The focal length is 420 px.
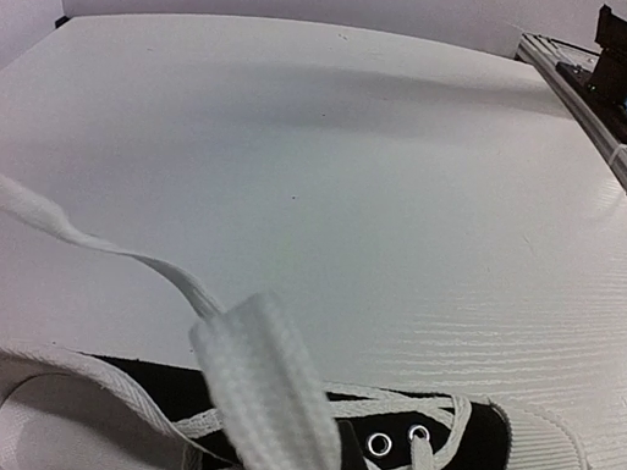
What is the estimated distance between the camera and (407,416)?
127mm

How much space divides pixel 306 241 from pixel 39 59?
43.3cm

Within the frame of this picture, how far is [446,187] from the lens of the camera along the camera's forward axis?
0.29 meters

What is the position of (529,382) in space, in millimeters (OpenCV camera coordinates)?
(113, 79, 190)

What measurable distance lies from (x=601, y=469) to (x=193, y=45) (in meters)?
0.52

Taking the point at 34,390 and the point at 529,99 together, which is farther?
the point at 529,99

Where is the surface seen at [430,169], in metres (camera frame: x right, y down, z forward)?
(0.090, -0.050, 0.308)

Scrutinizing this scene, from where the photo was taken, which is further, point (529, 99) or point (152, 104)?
point (529, 99)

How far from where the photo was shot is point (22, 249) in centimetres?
21.7

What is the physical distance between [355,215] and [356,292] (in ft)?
0.20

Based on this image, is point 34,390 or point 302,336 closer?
point 34,390

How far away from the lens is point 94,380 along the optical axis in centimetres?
10.1

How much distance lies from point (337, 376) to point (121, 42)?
0.47m

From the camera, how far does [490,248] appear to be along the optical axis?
25.4 centimetres

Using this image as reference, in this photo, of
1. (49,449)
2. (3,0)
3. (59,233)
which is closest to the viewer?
(49,449)

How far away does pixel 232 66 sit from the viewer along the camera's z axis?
39.9cm

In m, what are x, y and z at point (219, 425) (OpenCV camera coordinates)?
(-0.025, 0.050, 0.100)

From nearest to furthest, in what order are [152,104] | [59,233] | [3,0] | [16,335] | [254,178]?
[16,335], [59,233], [254,178], [152,104], [3,0]

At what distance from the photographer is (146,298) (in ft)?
0.68

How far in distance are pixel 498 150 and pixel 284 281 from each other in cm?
23.4

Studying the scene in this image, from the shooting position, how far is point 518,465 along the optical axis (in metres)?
0.12

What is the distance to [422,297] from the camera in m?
0.22

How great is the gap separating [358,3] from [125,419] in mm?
585
